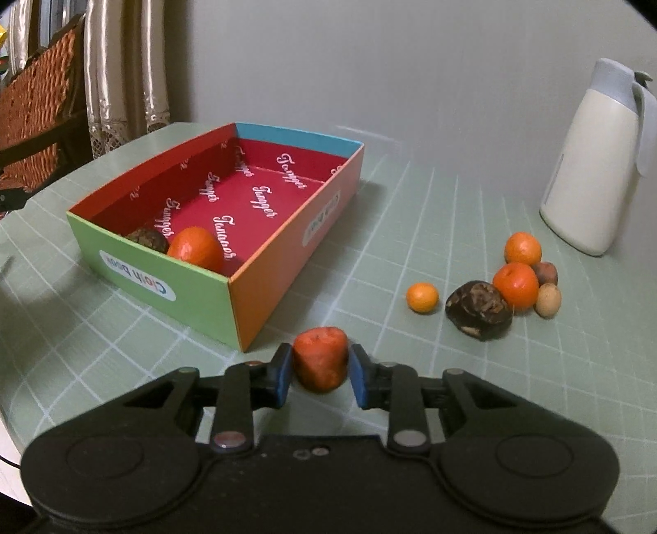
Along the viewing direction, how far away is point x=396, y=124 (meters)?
About 0.439 meters from the camera.
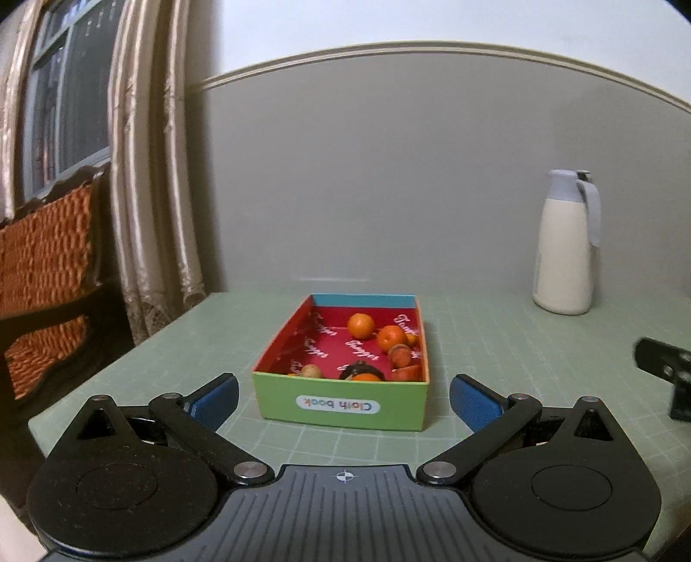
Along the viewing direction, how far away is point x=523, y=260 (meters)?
About 0.608 meters from the camera.
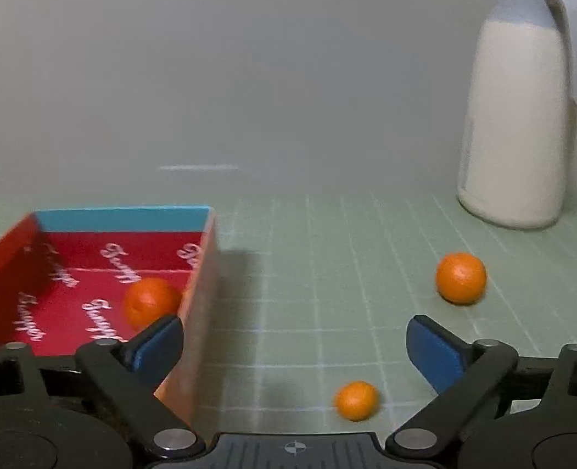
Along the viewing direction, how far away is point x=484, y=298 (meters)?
About 0.286 meters from the camera.
